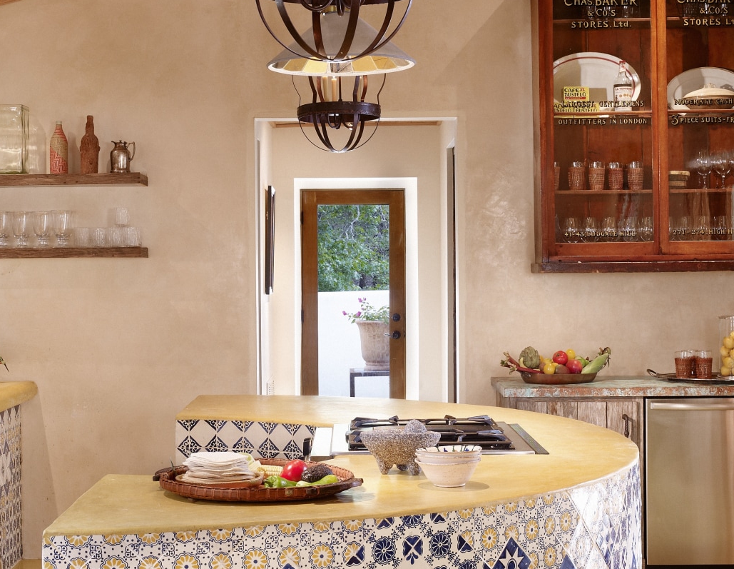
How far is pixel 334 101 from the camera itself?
446 cm

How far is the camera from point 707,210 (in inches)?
247

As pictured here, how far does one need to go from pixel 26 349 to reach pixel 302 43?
165 inches

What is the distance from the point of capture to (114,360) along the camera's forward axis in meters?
6.36

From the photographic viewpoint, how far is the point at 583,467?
11.1ft

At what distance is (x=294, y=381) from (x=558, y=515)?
259 inches

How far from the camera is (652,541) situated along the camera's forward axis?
602 centimetres

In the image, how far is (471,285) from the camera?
21.2ft

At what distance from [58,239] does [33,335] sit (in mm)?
502

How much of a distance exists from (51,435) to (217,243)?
1.27 meters

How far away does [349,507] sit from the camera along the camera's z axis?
2.82 meters

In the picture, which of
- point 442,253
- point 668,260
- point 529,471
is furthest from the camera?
point 442,253

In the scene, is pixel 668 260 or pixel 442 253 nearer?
pixel 668 260

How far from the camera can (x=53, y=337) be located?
250 inches

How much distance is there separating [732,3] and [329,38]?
3602mm

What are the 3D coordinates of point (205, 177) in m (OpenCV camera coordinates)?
(-0.81, -0.53, 6.38)

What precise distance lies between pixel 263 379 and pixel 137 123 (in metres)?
1.44

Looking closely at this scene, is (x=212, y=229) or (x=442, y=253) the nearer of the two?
(x=212, y=229)

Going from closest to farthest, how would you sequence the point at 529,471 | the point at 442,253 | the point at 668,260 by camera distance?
1. the point at 529,471
2. the point at 668,260
3. the point at 442,253

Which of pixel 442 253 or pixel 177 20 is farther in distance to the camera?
pixel 442 253

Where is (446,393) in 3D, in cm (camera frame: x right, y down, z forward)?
(45, 62, 741)

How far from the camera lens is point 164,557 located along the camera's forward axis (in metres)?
2.63

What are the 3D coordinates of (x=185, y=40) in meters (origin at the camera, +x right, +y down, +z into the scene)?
(-0.91, -1.22, 6.39)
